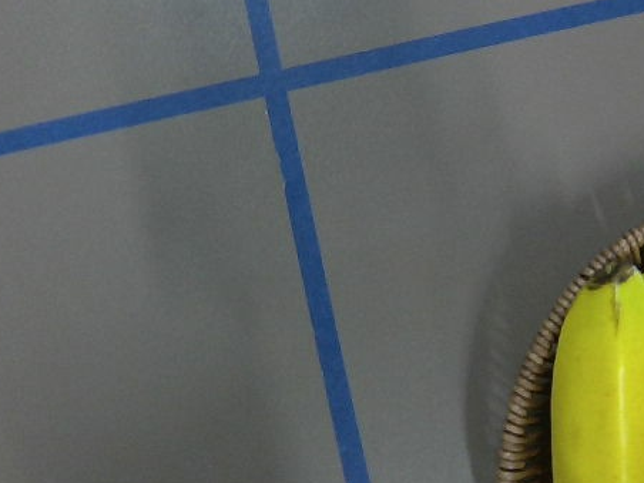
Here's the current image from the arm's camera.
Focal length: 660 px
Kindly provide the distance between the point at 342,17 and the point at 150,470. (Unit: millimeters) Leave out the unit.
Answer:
214
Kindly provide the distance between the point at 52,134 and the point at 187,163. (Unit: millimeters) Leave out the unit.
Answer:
61
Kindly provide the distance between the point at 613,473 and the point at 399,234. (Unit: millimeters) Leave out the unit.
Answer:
124
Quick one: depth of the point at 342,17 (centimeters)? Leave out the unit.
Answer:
29.1
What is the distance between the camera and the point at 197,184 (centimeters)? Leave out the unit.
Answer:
29.2
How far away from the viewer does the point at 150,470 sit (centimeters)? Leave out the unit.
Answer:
28.9
